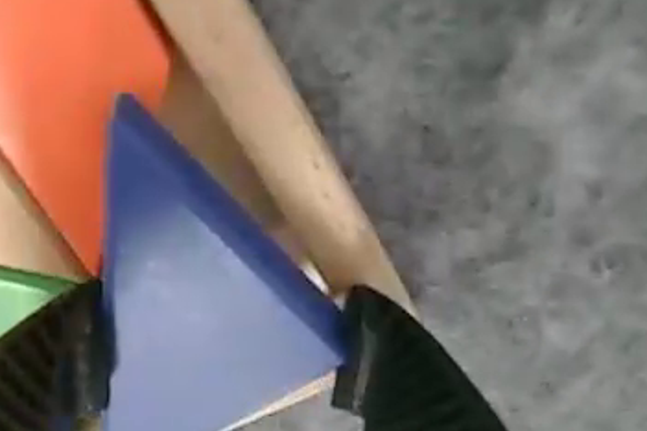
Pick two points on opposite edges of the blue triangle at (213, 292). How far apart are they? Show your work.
Real span ≈ 3.0 cm
Edge pixels: (103, 291), (322, 294)
Span in the image = √((322 − 103)² + (294 − 291)²) = 219 px
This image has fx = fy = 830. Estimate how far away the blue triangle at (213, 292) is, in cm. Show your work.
Distance from the camera = focal length × real span ÷ span in the image = 830 × 3.0 ÷ 219 = 11.4 cm
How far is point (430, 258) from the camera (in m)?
0.129
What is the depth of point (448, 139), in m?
0.119
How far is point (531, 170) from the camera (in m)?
0.121
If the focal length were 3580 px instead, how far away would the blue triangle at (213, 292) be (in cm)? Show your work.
Distance from the camera = focal length × real span ÷ span in the image = 3580 × 3.0 ÷ 219 = 49.0 cm
